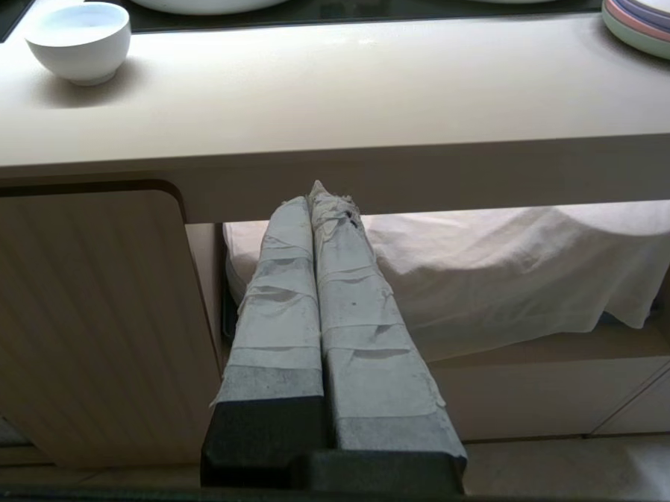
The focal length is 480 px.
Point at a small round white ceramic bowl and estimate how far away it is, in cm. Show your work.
Location: (71, 49)
Endpoints: (28, 44), (129, 44)
Size in the image = 129 - 28 = 101 px
Real size ~ 10.0 cm
Depth = focal length * real size / size in the image = 480 * 10.0 / 101 = 47.5 cm
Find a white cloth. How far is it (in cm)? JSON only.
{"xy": [506, 277], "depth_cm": 74.7}
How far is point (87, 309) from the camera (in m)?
0.620
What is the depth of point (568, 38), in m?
0.589
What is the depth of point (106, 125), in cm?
48.3
